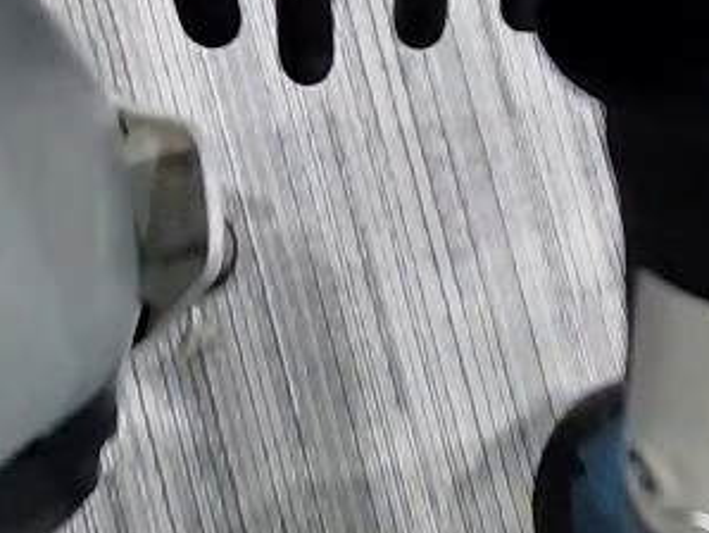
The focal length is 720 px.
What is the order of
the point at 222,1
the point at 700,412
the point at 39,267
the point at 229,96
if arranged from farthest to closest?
1. the point at 229,96
2. the point at 222,1
3. the point at 39,267
4. the point at 700,412

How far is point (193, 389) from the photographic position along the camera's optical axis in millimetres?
448

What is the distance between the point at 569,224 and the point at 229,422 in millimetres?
270

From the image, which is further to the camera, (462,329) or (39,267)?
(462,329)

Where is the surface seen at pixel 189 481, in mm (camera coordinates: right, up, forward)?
(-97, -126, 448)

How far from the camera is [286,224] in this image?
46.2cm

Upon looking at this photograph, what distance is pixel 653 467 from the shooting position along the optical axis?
7.4cm

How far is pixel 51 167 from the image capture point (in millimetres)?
107

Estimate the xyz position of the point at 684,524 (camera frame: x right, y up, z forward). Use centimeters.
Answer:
(3.3, -2.6, 7.4)

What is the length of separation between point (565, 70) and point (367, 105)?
0.430 m

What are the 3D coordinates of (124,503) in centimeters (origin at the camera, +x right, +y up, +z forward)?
(-13.2, -13.5, 44.0)

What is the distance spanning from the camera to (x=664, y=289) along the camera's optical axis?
0.061 metres

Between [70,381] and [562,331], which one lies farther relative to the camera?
[562,331]

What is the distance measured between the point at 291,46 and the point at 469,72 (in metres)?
0.345

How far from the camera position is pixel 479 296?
49.5cm

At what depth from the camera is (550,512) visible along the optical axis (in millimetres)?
491

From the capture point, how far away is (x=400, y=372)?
0.480 metres

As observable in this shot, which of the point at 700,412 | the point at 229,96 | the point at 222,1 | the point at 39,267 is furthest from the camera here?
the point at 229,96

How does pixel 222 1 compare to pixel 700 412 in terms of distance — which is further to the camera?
pixel 222 1

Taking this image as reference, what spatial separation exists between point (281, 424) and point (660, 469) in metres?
0.403

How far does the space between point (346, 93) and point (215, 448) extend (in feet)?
0.782

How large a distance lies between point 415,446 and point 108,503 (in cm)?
18.8

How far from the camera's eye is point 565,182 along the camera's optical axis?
1.685ft
